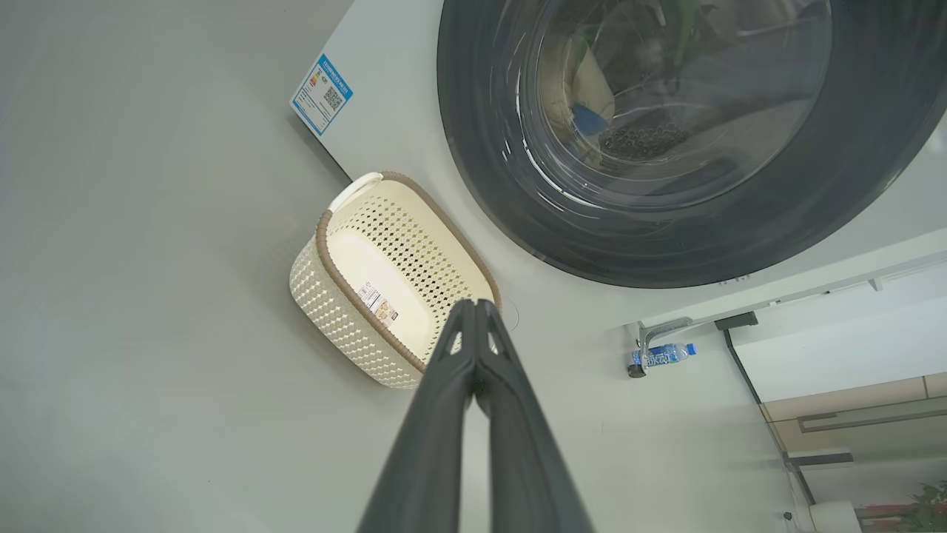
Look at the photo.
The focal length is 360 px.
Is the blue-and-white sticker less than 0.05 metres wide from edge to edge?
A) No
B) Yes
A
Pick down or up: on screen, which way is the washing machine located at (675, 154) from the basket located at (389, 265)?
A) down
B) up
B
Taking the washing machine located at (675, 154) as the fixed target, in which direction, right or left, must the basket located at (389, 265) travel within the frame?
A) right
B) left
A
The blue-and-white sticker: which way does the washing machine located at (675, 154) have to move to get there, right or left?
A) right
B) left
B
